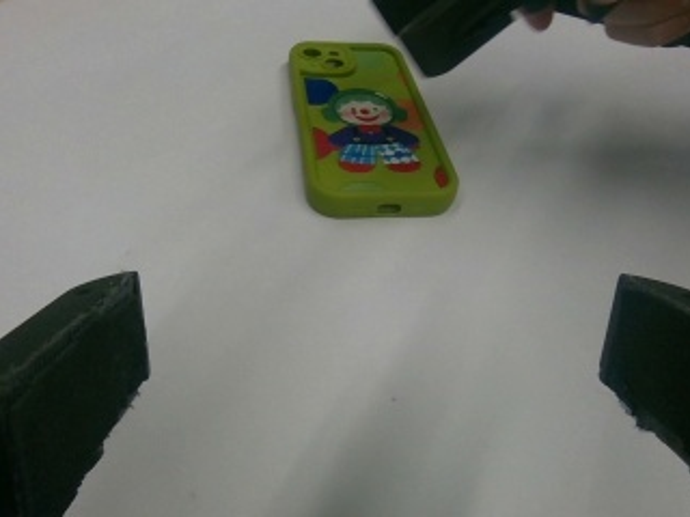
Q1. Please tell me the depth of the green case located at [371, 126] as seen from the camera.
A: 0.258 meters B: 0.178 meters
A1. A

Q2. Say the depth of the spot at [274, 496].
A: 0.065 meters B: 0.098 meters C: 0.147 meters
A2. C

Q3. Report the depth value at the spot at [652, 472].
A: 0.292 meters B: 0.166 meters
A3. B

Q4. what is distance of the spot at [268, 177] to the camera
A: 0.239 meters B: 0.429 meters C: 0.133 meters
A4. A

